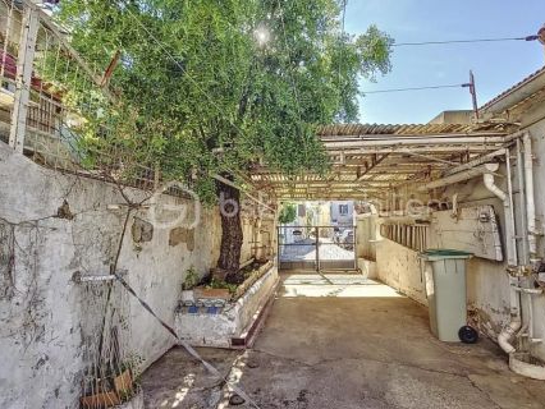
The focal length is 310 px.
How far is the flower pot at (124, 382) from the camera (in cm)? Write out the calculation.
Endpoints: (126, 369), (126, 394)
Physical size: about 23.7 cm
Size in the image = 394 - 369 = 25 px
Distance = focal length * physical size / size in the image = 310 * 23.7 / 25 = 293.9 cm
